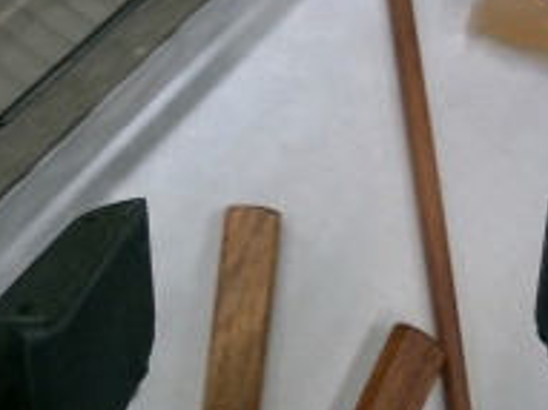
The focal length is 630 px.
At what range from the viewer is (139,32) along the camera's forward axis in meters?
0.187

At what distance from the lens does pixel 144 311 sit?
0.097 m

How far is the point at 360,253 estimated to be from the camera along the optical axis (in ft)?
0.616

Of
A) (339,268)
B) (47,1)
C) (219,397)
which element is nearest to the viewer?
(219,397)

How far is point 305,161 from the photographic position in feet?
0.647

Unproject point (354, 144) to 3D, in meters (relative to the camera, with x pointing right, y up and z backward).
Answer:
(0.026, 0.020, -0.201)

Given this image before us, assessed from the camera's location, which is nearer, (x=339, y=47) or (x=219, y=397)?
(x=219, y=397)

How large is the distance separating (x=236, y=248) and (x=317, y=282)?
0.088 feet

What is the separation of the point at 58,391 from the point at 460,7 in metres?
0.205

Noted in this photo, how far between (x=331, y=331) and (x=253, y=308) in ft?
0.083

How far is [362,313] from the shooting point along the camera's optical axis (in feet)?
0.594

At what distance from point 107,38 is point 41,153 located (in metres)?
0.040

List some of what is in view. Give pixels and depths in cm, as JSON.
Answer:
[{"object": "chopstick", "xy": [426, 225], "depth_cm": 19.0}]

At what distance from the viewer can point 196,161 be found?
0.194 meters

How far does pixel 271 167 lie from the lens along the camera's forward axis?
195 mm

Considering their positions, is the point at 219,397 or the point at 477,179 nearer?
the point at 219,397

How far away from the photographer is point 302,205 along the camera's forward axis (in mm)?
192

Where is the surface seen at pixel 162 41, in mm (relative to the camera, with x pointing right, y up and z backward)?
(-36, 53, -203)
